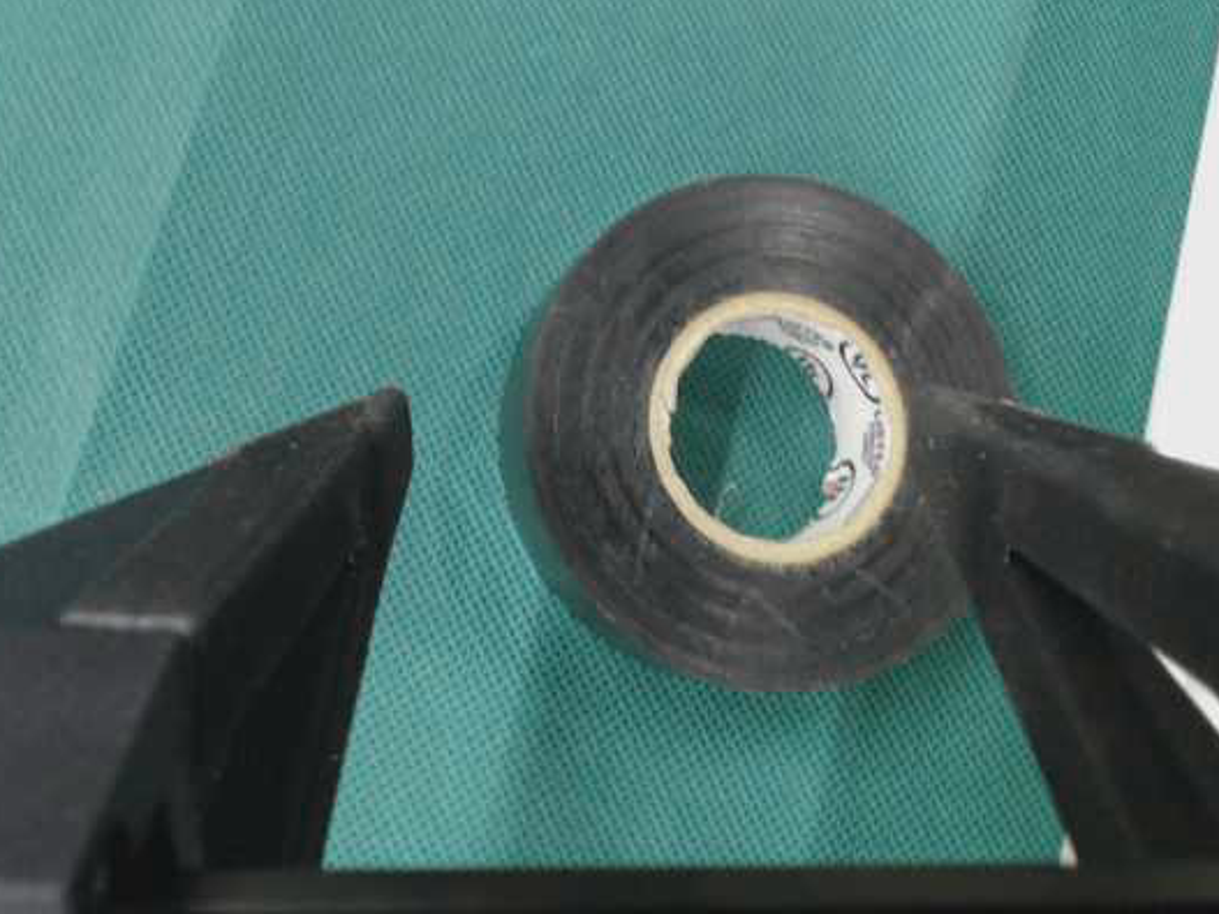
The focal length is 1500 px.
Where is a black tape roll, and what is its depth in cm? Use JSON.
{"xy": [792, 264], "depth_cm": 20.7}
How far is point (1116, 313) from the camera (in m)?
0.237
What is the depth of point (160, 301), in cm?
21.0
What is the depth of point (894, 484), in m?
0.206
